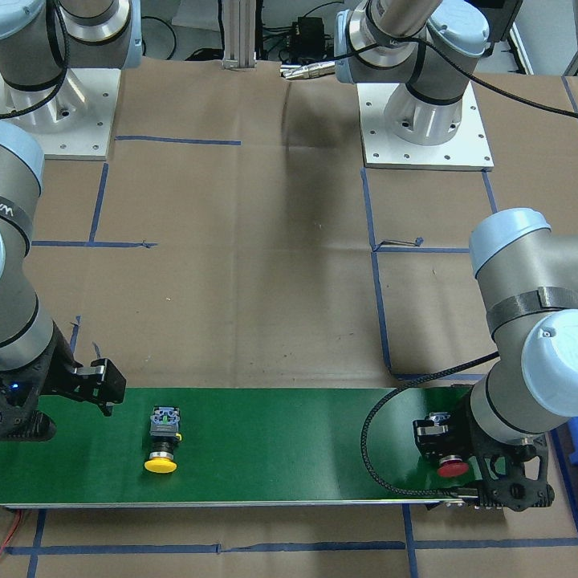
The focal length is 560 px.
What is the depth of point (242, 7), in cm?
107.3
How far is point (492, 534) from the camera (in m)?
0.760
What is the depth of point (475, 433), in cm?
56.0
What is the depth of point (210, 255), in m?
0.958
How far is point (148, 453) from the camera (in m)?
0.720
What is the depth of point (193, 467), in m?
0.719
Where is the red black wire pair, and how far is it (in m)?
(18, 514), 0.734 m
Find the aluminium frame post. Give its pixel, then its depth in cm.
(239, 17), 108.8 cm
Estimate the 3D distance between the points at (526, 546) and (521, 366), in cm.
43.1
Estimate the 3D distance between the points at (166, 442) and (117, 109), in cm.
71.0
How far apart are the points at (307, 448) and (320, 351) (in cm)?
18.4
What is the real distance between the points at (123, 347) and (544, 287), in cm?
61.8
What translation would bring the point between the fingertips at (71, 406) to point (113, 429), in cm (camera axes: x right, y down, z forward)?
3.1, 4.4, 6.7
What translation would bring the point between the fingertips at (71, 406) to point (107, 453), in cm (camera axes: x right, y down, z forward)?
2.9, 7.0, 4.9
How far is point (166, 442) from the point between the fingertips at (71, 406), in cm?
12.5
